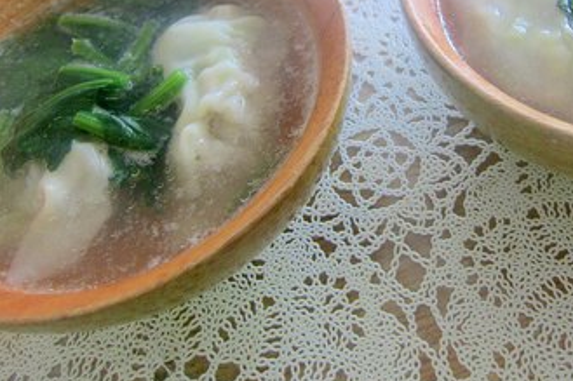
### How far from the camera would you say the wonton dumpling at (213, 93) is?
27.4 centimeters

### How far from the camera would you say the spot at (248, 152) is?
26.5 centimeters

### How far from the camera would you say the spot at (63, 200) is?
25.6 centimeters

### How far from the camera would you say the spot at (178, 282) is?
21.8 centimeters

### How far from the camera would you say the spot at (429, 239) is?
26.2 centimeters

